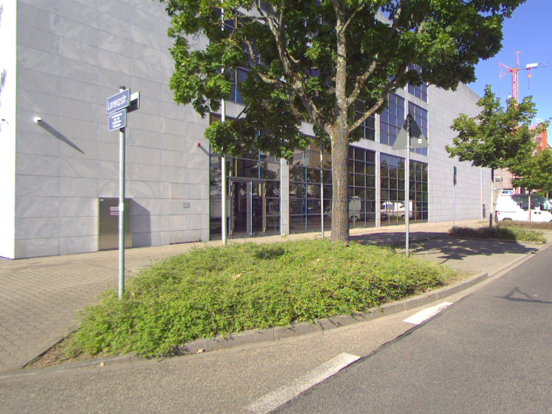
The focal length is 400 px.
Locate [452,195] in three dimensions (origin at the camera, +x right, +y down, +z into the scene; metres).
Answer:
(19.15, -1.18, 41.60)

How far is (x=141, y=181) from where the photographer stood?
14.6m

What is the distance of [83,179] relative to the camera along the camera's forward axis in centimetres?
1316

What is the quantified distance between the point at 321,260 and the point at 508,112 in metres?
15.0

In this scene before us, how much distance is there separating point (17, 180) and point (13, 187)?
203mm

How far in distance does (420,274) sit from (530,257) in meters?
6.75

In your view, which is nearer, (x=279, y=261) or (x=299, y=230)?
(x=279, y=261)

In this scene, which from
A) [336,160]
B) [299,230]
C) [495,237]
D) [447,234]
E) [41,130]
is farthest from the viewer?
[299,230]

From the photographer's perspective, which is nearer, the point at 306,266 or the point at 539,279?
the point at 306,266

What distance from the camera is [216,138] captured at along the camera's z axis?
38.6 ft

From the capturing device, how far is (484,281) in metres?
8.02

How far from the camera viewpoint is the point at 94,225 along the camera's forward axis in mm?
13425

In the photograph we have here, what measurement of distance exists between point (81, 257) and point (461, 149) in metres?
16.2

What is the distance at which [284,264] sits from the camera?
6783 mm

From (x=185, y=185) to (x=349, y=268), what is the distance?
11.0m

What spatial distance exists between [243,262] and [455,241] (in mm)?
12999

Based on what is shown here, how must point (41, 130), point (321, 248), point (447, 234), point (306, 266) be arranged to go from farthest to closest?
point (447, 234) → point (41, 130) → point (321, 248) → point (306, 266)

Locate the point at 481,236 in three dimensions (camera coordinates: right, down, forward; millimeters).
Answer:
(9530, 1322, 17738)

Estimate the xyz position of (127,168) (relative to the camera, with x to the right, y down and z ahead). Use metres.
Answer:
(-5.16, -1.31, 14.25)

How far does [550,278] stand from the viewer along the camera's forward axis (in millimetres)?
8128

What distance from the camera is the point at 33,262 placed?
10.2 m

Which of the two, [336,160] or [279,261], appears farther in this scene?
[336,160]

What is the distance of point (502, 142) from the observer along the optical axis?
17607 millimetres
